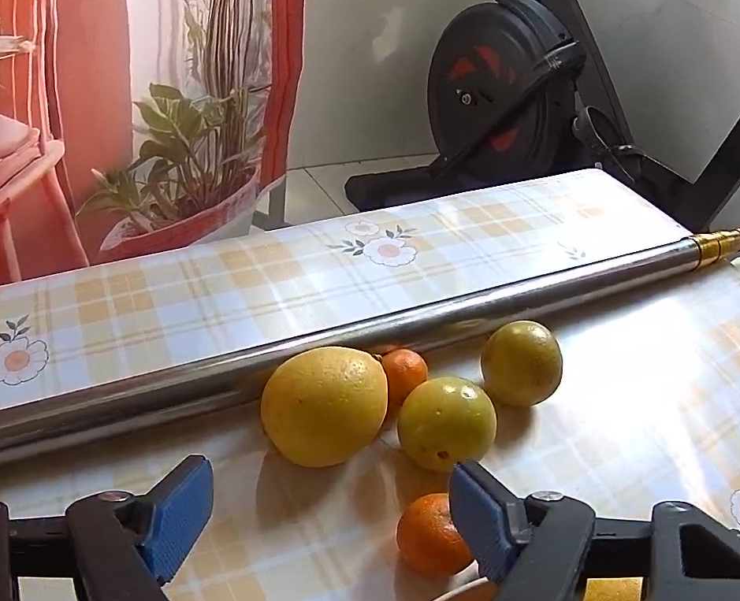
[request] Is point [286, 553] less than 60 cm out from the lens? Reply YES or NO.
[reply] YES.
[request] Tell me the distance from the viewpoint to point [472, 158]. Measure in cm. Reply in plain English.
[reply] From where the picture was taken, point [472, 158] is about 133.3 cm away.
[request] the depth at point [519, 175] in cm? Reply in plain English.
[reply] The distance between the camera and point [519, 175] comes out to 122.0 cm.
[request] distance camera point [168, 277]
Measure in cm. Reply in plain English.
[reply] The range from the camera to point [168, 277] is 38.2 cm.
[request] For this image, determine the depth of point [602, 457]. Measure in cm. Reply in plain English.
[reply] The distance from the camera to point [602, 457] is 30.5 cm.
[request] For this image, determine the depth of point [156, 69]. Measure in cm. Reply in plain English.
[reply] From the lens, point [156, 69] is about 68.3 cm away.
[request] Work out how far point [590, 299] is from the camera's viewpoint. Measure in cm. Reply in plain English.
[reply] The picture puts point [590, 299] at a depth of 40.1 cm.
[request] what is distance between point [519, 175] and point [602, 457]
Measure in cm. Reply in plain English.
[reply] Point [519, 175] and point [602, 457] sit about 100.0 cm from each other.
